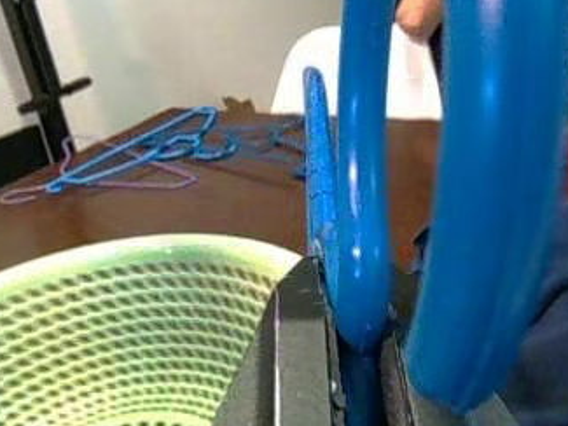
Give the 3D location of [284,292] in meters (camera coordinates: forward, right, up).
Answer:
(0.087, 0.000, -0.009)

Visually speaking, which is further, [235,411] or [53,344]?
[53,344]

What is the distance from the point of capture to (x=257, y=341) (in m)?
0.082

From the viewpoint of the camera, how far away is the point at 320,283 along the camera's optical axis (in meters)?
0.090

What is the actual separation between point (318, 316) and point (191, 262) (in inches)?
14.48

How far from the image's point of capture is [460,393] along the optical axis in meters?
0.065

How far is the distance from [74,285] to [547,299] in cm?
28.5

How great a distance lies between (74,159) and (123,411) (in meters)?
0.625

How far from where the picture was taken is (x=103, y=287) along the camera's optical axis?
0.459 m

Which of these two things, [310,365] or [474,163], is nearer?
[474,163]

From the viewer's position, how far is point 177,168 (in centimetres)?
93.2

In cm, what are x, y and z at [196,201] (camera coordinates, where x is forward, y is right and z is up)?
(82.0, -10.1, 1.4)

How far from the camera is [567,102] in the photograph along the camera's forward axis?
5.3 centimetres

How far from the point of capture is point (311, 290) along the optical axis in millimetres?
88

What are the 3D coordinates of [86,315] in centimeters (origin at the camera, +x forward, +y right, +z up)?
(46.2, -12.7, -6.5)

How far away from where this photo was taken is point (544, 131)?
2.05 inches

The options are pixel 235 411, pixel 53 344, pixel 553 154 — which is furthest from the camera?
pixel 53 344

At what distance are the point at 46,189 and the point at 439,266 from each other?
922 mm

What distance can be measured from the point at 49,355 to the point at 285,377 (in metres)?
0.418

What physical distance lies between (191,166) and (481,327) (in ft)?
2.882

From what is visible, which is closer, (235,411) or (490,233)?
(490,233)

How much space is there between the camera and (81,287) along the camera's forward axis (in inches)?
18.00

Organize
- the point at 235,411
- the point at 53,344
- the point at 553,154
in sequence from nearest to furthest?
the point at 553,154 < the point at 235,411 < the point at 53,344
